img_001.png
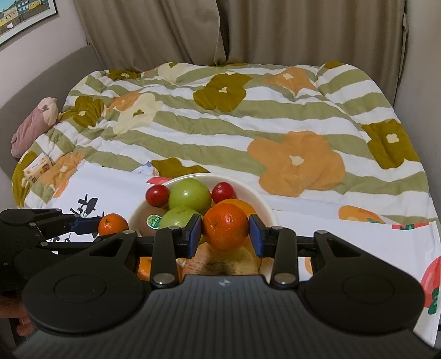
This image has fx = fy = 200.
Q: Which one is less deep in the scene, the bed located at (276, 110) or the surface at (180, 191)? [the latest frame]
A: surface at (180, 191)
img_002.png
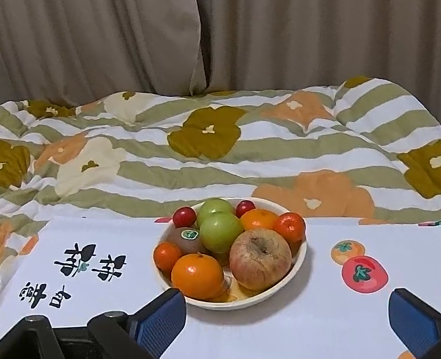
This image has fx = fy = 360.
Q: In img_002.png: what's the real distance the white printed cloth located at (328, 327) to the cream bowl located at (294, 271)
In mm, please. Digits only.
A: 77
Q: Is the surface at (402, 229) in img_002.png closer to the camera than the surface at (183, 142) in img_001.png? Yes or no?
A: Yes.
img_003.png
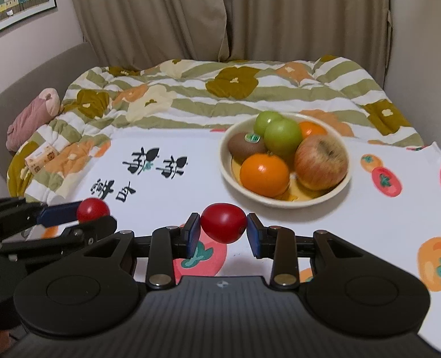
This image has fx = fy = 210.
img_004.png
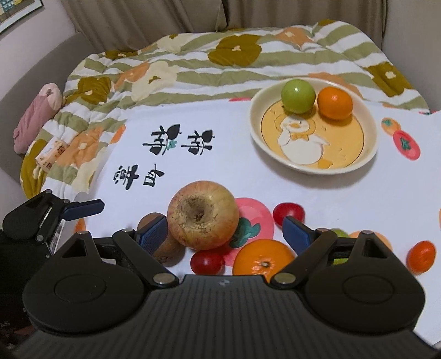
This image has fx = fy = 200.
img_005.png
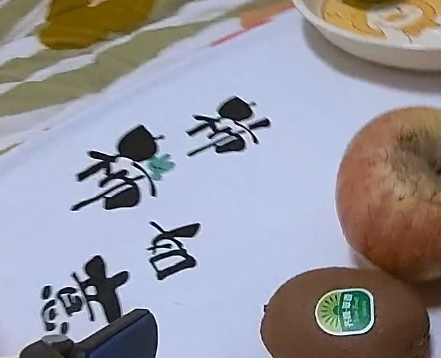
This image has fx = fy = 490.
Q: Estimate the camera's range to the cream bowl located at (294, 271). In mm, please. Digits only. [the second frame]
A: 405
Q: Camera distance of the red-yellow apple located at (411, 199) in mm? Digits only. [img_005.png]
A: 162
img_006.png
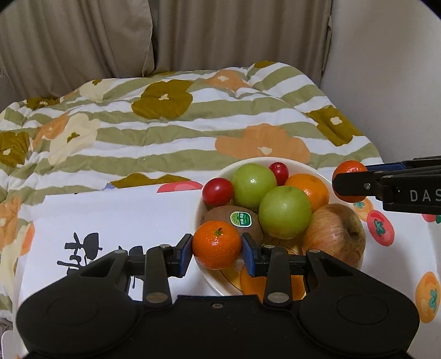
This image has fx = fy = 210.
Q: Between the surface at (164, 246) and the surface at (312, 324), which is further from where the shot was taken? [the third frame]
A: surface at (164, 246)
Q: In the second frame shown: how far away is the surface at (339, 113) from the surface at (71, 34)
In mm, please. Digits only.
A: 1243
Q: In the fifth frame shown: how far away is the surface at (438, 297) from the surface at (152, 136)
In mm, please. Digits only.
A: 205
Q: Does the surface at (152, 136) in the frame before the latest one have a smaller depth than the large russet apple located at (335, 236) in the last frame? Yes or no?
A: No.
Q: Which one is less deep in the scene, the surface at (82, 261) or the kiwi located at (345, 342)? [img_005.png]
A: kiwi located at (345, 342)
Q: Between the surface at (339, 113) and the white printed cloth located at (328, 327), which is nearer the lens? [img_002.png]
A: white printed cloth located at (328, 327)
